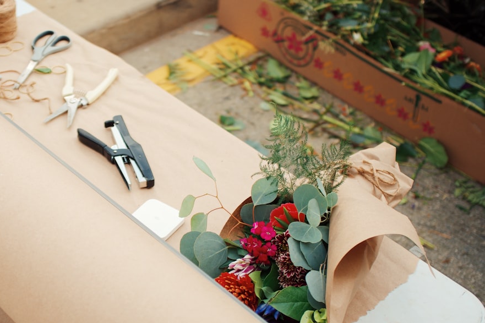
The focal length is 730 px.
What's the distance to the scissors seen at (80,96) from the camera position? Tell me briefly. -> Roughly 158 centimeters.
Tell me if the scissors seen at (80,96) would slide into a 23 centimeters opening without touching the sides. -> Yep
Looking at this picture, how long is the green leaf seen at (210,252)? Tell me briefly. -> Maybe 8 centimeters.
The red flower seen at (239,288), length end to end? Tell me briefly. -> That's around 7 centimeters.
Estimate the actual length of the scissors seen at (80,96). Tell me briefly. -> close to 19 centimeters
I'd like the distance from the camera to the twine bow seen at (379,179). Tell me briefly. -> It's 126 centimeters away.
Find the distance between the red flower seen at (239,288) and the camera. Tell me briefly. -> 115 centimeters or so.
